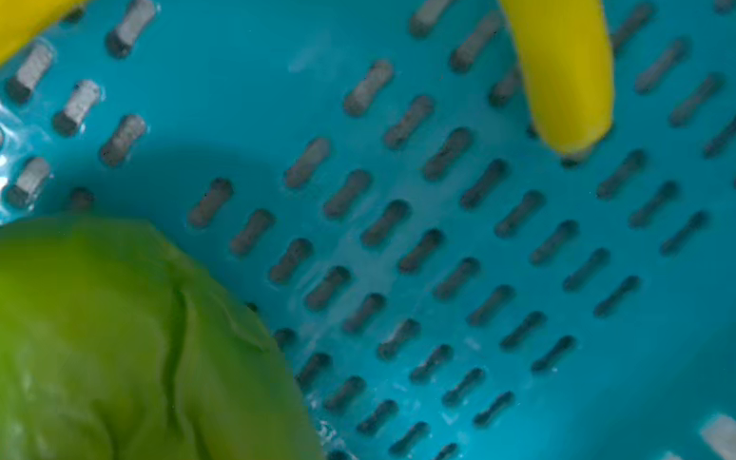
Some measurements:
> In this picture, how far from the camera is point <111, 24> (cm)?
It's roughly 9.3 cm from the lens.
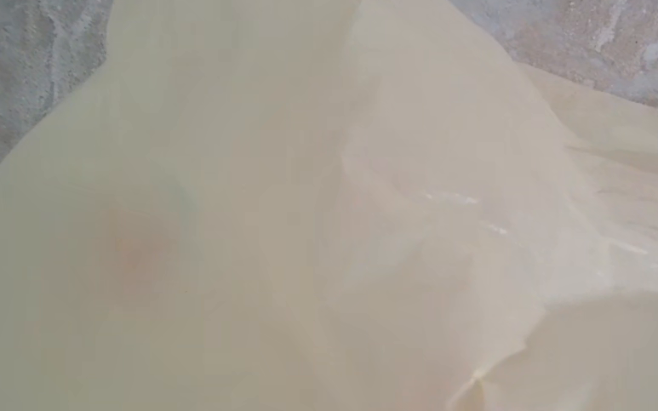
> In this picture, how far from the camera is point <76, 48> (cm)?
It's roughly 37.5 cm from the lens.
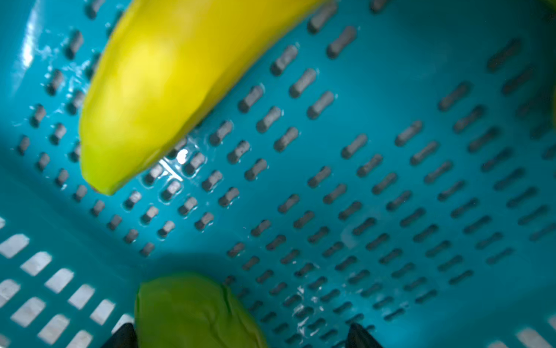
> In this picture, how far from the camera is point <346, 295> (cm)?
It's roughly 14.5 cm from the lens.
